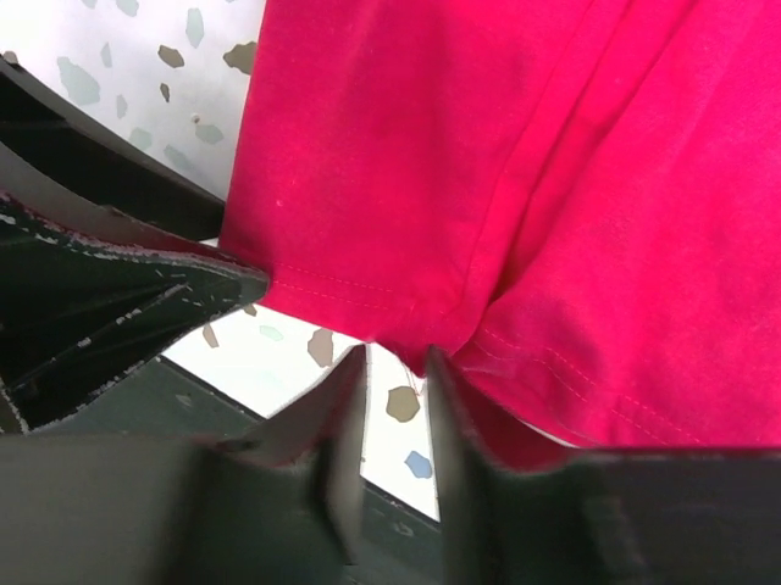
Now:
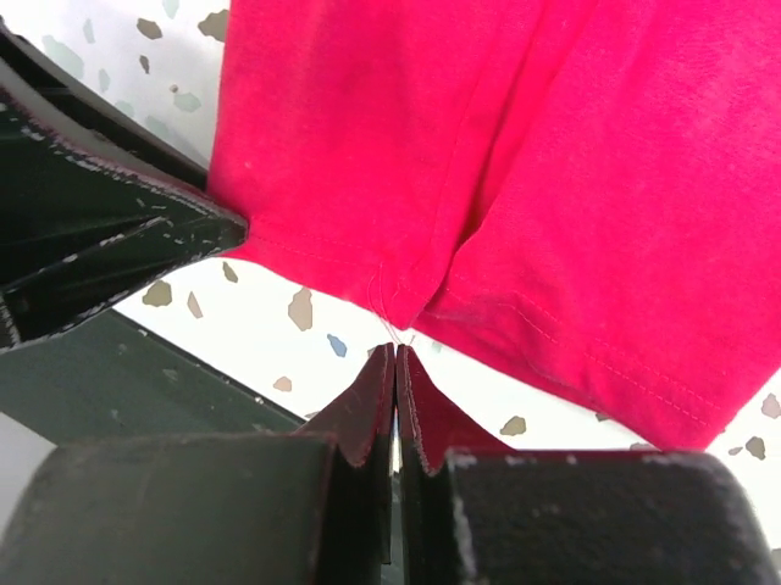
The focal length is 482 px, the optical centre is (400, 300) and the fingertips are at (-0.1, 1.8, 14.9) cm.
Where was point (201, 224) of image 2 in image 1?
[222, 286]
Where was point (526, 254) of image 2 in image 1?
[562, 314]
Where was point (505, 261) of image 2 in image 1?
[540, 320]
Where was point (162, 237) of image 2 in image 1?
[181, 301]
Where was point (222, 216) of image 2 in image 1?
[244, 275]
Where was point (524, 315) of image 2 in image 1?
[554, 371]
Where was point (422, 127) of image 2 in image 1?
[459, 177]
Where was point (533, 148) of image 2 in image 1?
[577, 212]
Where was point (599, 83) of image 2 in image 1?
[654, 149]
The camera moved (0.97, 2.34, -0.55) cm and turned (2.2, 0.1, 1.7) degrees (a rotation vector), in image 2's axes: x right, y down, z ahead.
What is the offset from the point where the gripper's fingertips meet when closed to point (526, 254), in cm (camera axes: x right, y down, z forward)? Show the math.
Match in image 1: (562, 314)
Lens distortion: small
Without the rotation = (562, 314) rotated by (-2.2, -0.1, -1.7) degrees = (562, 328)
Disparity in y = 328 − 254 = 74 px
Pixels from centre = 328 − 300 = 28 px
Depth = (focal length × move down − pixels from centre × move ahead) ÷ disparity = (482 × 2.34 − 28 × (-0.55)) ÷ 74 = (1127.88 − (-15.4)) ÷ 74 = 1143.28 ÷ 74 = 15.4 cm
Right of the camera = (x − centre x) × depth ÷ focal length = (526 − 400) × 15.4 ÷ 482 = 4.0 cm
Down from the camera = (y − centre y) × depth ÷ focal length = (254 − 300) × 15.4 ÷ 482 = -1.5 cm
Offset = (right, down, depth) − fingertips = (4.0, -1.5, 15.4) − (-0.1, 1.8, 14.9) = (4.1, -3.3, 0.5) cm
Would the fingertips close on that exact spot? no
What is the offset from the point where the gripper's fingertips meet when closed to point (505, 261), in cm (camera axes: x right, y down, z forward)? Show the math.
Match in image 1: (540, 320)
Lens distortion: small
Without the rotation = (540, 320) rotated by (-2.2, -0.1, -1.7) degrees = (540, 334)
Disparity in y = 334 − 261 = 73 px
Pixels from centre = 334 − 300 = 34 px
Depth = (focal length × move down − pixels from centre × move ahead) ÷ disparity = (482 × 2.34 − 34 × (-0.55)) ÷ 73 = (1127.88 − (-18.7)) ÷ 73 = 1146.58 ÷ 73 = 15.7 cm
Right of the camera = (x − centre x) × depth ÷ focal length = (505 − 400) × 15.7 ÷ 482 = 3.4 cm
Down from the camera = (y − centre y) × depth ÷ focal length = (261 − 300) × 15.7 ÷ 482 = -1.3 cm
Offset = (right, down, depth) − fingertips = (3.4, -1.3, 15.7) − (-0.1, 1.8, 14.9) = (3.5, -3.1, 0.8) cm
Would the fingertips close on that exact spot? no
